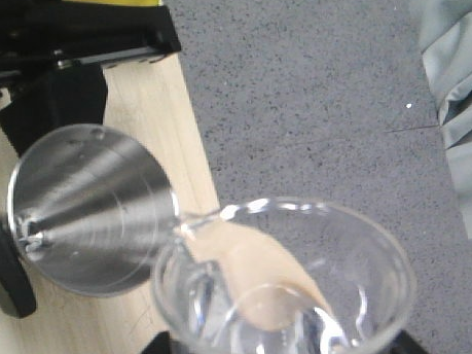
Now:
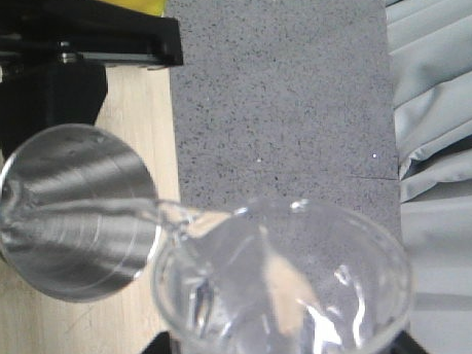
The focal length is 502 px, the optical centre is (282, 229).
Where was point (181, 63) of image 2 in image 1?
[178, 48]
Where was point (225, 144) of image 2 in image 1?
[251, 125]
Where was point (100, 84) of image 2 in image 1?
[98, 84]
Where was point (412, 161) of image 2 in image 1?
[450, 102]
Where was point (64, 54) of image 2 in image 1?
[59, 62]
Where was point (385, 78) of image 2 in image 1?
[405, 23]
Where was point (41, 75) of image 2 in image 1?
[40, 87]
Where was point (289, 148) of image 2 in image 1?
[317, 116]
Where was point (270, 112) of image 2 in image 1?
[291, 83]
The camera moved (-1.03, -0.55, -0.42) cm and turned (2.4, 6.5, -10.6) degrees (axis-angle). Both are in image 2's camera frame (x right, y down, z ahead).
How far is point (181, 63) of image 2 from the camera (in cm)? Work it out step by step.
Match in image 1: (178, 48)
Lens distortion: small
Without the rotation = (178, 48) rotated by (-2.4, -6.5, 10.6) degrees = (153, 45)
Disparity in x = 153 - 181 = -28 px
Pixels from centre = 153 - 282 = -129 px
Depth = (focal length × move right - pixels from centre × move ahead) / disparity = (502 × (-1.03) - (-129) × (-0.42)) / (-28) = (-517.06 - 54.18) / (-28) = -571.24 / (-28) = 20.4 cm
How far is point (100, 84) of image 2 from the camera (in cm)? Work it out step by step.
Match in image 1: (98, 84)
Lens distortion: small
Without the rotation = (98, 84) rotated by (-2.4, -6.5, 10.6) degrees = (63, 63)
Disparity in x = 63 - 100 = -37 px
Pixels from centre = 63 - 282 = -219 px
Depth = (focal length × move right - pixels from centre × move ahead) / disparity = (502 × (-1.03) - (-219) × (-0.42)) / (-37) = (-517.06 - 91.98) / (-37) = -609.04 / (-37) = 16.5 cm
